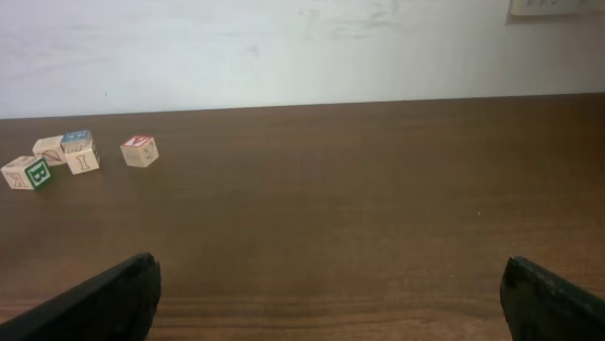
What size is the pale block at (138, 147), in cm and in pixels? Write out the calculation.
Real span ≈ 4.5 cm
Endpoints: (135, 136), (145, 167)
Span in pixels = sqrt((145 - 135)^2 + (167 - 136)^2) = 33 px
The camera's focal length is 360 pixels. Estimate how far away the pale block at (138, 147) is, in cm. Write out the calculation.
Distance = focal length * real span / span in pixels = 360 * 4.5 / 33 = 49.1 cm
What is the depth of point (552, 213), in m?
0.365
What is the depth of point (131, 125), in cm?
59.4
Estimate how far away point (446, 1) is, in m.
0.557
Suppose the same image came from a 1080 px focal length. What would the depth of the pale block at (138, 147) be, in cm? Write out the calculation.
Distance = focal length * real span / span in pixels = 1080 * 4.5 / 33 = 147.3 cm
